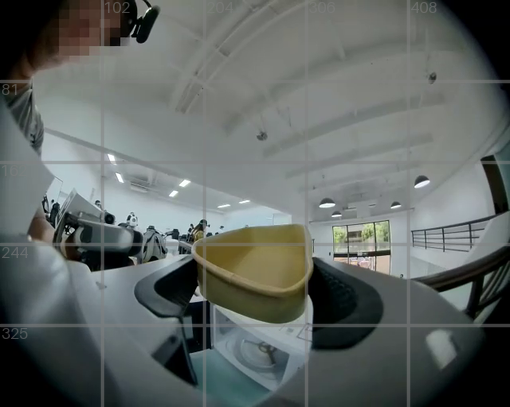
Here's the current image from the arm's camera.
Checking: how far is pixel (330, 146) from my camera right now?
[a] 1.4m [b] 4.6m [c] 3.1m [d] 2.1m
[c]
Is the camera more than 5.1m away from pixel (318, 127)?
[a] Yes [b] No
[b]
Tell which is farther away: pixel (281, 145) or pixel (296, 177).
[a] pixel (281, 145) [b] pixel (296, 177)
[b]
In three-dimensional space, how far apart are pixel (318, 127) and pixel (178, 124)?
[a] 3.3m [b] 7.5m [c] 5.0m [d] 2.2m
[a]
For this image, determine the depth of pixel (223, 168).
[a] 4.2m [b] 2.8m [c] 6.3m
[b]
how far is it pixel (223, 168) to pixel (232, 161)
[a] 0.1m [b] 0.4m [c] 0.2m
[b]
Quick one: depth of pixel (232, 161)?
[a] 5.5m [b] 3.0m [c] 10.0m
[b]
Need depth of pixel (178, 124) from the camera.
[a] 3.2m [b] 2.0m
[b]
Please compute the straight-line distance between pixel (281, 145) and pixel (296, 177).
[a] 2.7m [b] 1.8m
[b]
